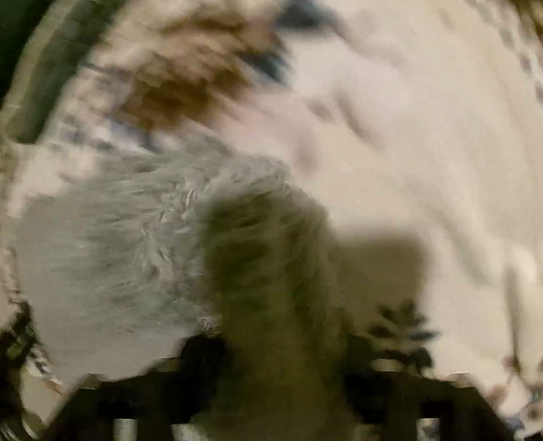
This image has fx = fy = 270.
Depth-wise, which is further back, the spot at pixel (169,150) or the spot at pixel (361,115)? spot at pixel (169,150)
Depth-wise, which is further back, the spot at pixel (339,69) or the spot at pixel (186,102)? spot at pixel (186,102)
Looking at this photo, what's the depth of the spot at pixel (425,94) (inches)? Just the number. 5.0
The spot at pixel (480,193) is how far from the camera (inches)? Just the number. 4.9
